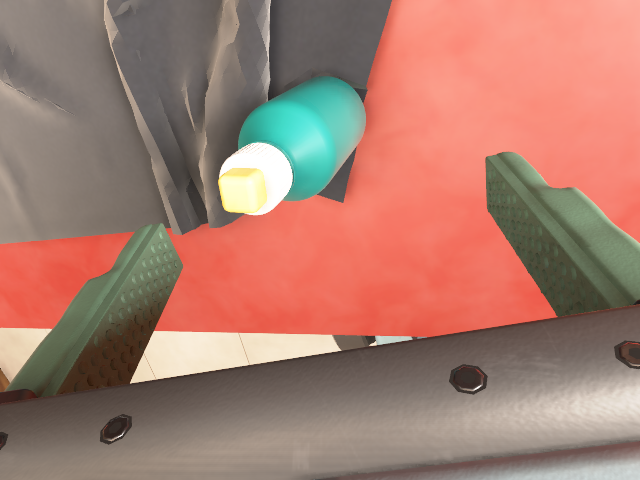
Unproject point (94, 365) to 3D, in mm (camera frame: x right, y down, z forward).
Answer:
(-55, 30, 106)

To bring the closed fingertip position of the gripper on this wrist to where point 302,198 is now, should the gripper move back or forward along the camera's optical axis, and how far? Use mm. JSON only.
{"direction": "forward", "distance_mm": 70}

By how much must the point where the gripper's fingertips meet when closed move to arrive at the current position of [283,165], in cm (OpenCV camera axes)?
(-1.6, -2.3, 3.3)

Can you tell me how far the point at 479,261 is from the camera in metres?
0.303

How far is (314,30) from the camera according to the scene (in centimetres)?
26.0

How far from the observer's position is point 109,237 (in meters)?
0.388

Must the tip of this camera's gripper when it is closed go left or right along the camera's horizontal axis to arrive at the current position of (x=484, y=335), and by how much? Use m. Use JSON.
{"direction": "right", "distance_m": 0.023}

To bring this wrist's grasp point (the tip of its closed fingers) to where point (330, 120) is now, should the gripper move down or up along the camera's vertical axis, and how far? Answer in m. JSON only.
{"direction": "up", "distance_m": 0.050}

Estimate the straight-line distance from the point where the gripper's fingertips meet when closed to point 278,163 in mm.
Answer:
42

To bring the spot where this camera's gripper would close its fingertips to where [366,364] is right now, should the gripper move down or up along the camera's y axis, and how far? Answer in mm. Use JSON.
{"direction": "down", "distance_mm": 27}

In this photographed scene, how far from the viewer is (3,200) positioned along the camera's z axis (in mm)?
400

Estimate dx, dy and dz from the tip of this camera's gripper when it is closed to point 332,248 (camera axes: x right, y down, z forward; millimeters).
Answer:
(9, 15, 178)

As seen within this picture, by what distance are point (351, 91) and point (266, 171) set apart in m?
0.110

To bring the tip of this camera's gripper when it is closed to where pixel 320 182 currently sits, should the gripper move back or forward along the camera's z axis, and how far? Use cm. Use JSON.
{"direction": "forward", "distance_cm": 6.2}

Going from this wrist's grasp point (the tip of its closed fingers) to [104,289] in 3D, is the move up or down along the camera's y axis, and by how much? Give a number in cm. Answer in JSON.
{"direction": "down", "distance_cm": 2.2}

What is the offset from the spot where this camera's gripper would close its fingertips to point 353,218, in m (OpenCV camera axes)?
(0.023, -0.007, 0.161)

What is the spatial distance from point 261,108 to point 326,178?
4.5 cm

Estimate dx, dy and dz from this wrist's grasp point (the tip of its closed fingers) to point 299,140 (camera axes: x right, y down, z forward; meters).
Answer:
(-0.010, -0.037, 0.047)

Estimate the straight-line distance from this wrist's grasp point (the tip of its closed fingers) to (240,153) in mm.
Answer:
49

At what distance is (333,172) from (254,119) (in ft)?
0.150
